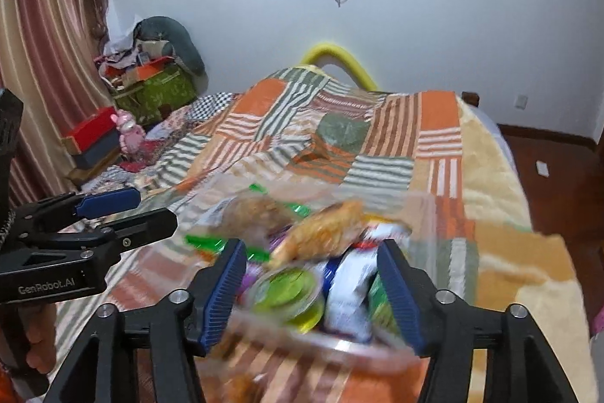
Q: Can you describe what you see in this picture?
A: A clear plastic bin full of packaged snacks sits on a bed with a colourful patchwork-style cover, with black gripper jaws in the foreground and cluttered belongings by a curtain behind.
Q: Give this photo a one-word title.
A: Snacks
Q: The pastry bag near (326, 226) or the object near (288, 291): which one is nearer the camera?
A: For the pastry bag near (326, 226) versus the object near (288, 291), closer to the camera is the object near (288, 291).
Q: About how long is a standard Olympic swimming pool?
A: 50 metres
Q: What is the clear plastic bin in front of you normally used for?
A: It is normally used for storing and carrying things.
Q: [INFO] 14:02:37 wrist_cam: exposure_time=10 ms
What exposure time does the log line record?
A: The log line records an exposure time of 10 ms.
